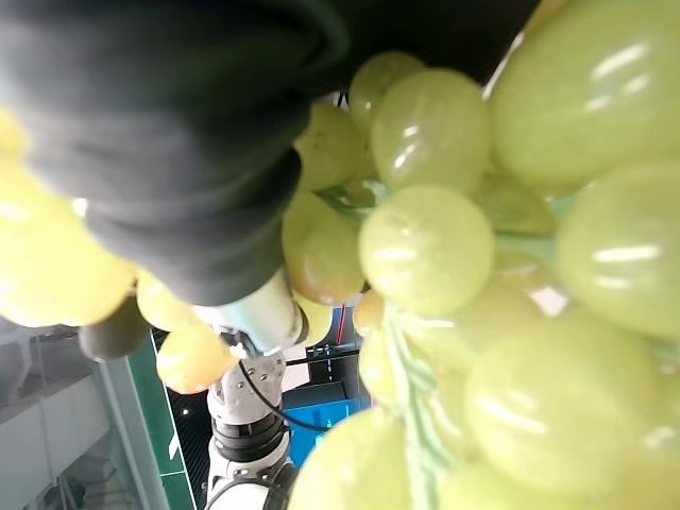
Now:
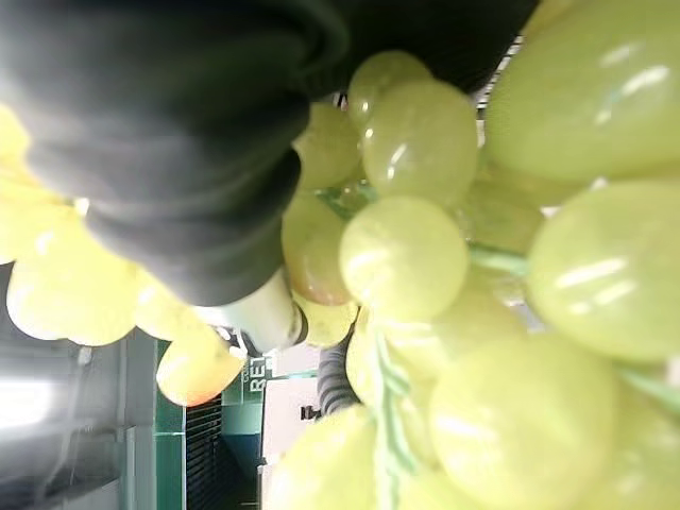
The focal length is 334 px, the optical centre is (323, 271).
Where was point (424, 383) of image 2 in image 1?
moved
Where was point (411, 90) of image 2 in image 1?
moved
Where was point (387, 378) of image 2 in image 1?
moved
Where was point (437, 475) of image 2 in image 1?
moved
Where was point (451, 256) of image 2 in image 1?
moved
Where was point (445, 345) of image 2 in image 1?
moved
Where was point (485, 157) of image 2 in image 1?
moved
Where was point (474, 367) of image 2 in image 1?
moved
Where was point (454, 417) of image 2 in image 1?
moved
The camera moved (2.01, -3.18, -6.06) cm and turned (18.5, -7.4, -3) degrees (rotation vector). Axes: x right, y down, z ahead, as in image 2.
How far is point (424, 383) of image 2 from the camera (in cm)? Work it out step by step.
Match in image 1: it moved, so can't triangulate
Depth ~ 6.9 cm
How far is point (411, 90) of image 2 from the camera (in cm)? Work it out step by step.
Match in image 1: it moved, so can't triangulate
Depth ~ 6.8 cm
